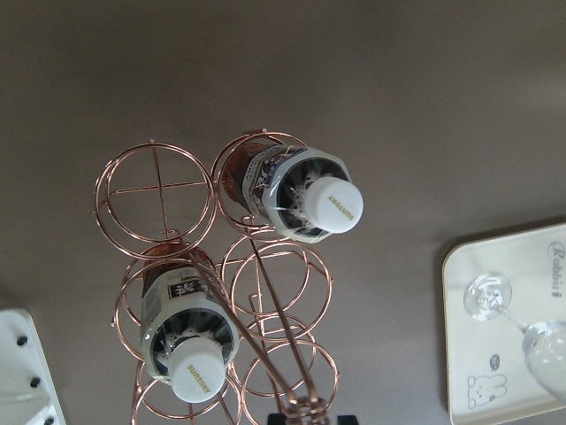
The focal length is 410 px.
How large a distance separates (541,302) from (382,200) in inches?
11.46

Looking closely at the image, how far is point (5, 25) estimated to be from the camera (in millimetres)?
394

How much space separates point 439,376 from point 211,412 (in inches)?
12.82

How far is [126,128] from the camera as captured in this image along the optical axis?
43.7 centimetres

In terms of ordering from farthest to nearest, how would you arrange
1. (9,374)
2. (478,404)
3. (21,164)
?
(478,404) > (9,374) > (21,164)

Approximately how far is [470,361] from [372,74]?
425 millimetres

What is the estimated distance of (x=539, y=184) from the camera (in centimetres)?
52.5

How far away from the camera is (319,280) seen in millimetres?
521

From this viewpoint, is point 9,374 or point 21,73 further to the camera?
point 9,374

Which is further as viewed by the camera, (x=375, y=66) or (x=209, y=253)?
(x=209, y=253)

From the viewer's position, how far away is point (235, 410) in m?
0.559

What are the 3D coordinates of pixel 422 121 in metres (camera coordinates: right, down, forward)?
(0.162, -0.109, 0.481)

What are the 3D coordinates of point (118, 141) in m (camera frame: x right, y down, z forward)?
(-0.176, -0.079, 0.439)

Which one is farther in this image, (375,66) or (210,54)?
(375,66)

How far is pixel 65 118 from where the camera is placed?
42.5cm

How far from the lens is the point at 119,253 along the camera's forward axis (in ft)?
1.555

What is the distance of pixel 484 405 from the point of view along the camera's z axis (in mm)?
617

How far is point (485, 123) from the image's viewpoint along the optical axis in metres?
0.492

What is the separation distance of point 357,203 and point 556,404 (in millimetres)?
627

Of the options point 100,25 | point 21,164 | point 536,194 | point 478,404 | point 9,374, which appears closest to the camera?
point 100,25

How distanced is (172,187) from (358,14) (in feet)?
0.900

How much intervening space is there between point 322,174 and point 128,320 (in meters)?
0.356

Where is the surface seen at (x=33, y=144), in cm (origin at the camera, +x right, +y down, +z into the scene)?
(-26.1, -7.3, 42.8)
